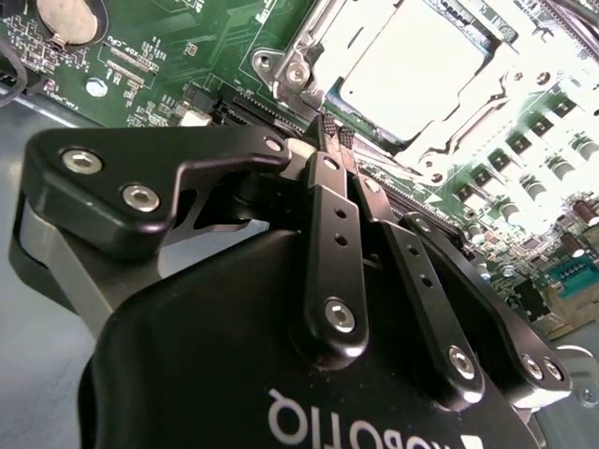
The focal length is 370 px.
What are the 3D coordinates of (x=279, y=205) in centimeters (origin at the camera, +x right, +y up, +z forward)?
(-0.6, 0.6, 11.9)

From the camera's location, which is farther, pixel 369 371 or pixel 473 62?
pixel 473 62

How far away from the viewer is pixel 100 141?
0.080 m

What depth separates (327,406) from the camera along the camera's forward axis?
0.062 m

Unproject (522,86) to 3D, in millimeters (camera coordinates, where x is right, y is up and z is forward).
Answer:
(86, 52, 140)

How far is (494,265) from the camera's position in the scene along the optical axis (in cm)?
21.0

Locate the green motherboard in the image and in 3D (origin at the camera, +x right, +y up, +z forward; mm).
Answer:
[151,76], at (-58, 58, 146)

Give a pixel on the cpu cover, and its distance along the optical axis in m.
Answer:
[309,42], 0.131 m

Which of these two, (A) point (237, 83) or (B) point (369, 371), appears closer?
(B) point (369, 371)

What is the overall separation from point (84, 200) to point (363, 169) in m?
0.126

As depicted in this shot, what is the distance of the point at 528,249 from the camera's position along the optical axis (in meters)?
0.202

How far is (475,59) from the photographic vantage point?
5.22 inches

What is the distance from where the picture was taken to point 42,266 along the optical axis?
80mm

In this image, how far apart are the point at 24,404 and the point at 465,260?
0.882ft

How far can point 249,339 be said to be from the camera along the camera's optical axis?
0.216 ft

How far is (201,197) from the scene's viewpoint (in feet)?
0.335

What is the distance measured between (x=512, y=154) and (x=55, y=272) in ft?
0.569

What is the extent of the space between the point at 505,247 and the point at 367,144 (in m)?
0.105

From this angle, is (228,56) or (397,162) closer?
(228,56)
